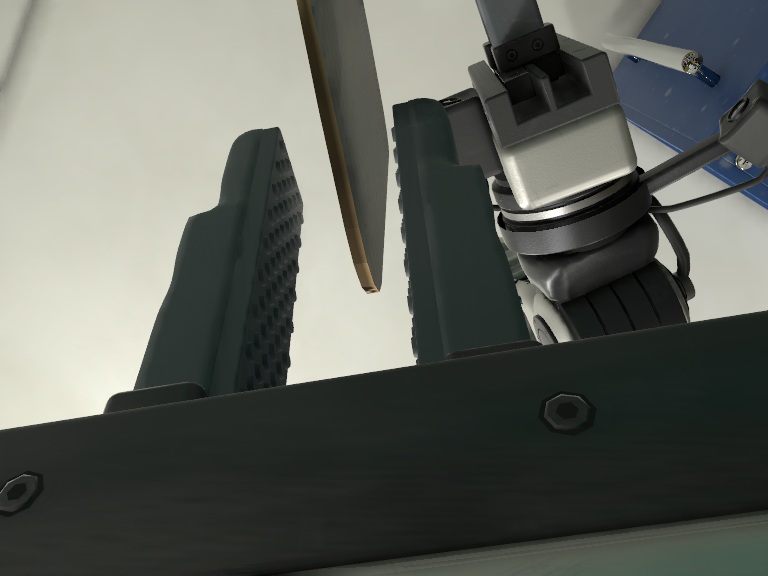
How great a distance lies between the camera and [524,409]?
0.06 meters

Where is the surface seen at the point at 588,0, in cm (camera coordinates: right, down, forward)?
(33.9, -47.6, 116.2)

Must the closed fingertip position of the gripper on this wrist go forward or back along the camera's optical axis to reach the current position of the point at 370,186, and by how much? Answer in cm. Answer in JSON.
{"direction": "forward", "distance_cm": 3.0}

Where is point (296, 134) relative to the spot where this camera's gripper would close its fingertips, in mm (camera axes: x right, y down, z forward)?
(-149, -248, 1112)

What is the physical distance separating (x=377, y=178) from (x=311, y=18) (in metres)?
0.09

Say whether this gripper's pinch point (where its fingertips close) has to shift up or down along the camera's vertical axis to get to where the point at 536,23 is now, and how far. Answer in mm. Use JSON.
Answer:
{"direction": "up", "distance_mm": 79}

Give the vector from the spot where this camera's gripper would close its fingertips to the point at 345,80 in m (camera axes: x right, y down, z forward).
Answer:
(-0.001, -0.019, 0.010)

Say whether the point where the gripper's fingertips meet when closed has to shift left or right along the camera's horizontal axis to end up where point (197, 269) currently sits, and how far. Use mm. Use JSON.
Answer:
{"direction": "left", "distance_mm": 21}

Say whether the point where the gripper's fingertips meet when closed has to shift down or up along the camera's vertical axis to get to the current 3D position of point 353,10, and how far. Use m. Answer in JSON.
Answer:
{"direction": "up", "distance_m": 0.060}

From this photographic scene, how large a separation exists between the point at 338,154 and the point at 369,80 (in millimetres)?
122

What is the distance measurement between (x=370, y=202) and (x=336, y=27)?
0.04 m

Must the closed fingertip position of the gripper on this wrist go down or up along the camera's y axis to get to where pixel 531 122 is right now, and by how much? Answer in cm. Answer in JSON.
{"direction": "up", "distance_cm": 3.3}

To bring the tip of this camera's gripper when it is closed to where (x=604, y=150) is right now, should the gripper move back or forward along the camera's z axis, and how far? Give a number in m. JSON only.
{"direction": "forward", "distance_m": 0.113}

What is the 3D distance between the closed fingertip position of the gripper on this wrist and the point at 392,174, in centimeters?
115.0

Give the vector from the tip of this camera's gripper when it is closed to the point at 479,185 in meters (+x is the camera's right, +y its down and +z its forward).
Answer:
(0.024, 0.012, -0.037)

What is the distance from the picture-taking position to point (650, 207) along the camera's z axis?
1.049 feet

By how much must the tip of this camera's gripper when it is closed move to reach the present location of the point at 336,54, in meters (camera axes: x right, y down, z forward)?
(-0.002, -0.022, 0.000)

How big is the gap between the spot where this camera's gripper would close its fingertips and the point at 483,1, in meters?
0.17

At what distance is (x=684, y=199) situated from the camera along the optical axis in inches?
50.77

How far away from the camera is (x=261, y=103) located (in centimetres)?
124.2
